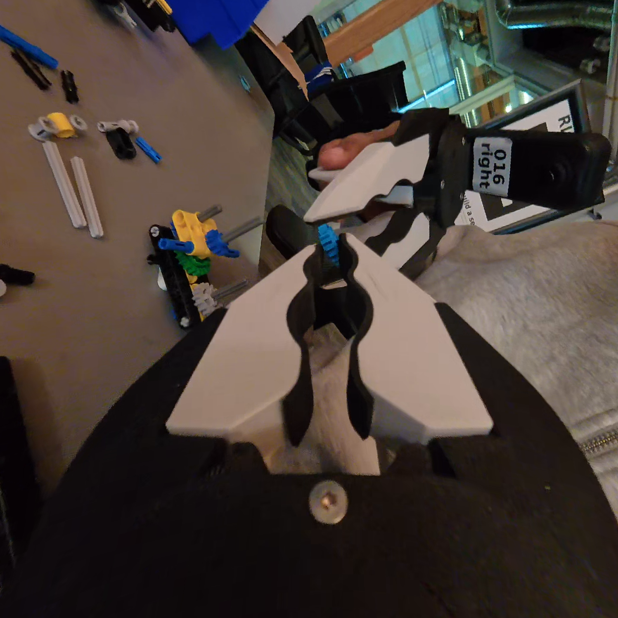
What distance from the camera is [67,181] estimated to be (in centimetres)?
14.5

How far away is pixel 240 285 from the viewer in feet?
0.565

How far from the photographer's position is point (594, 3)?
2117mm

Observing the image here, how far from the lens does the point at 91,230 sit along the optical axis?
0.493ft

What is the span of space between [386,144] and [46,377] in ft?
0.559

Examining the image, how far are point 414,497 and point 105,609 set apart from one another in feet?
0.137

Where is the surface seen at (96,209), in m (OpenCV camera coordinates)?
(-0.094, -0.046, 0.154)

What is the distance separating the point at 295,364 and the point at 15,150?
146mm

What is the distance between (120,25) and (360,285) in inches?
10.76

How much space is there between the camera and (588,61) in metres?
2.400

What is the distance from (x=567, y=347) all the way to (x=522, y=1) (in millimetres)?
4421

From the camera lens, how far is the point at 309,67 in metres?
2.217

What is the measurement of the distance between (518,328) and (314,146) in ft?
6.489

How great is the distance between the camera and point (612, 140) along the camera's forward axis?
7.442ft

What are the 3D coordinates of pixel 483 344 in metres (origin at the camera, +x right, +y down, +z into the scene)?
(0.044, 0.008, 0.082)

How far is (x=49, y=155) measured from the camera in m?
0.143

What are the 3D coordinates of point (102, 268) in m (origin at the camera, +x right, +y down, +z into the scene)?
(-0.089, -0.019, 0.151)

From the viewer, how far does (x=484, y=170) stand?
0.224 m
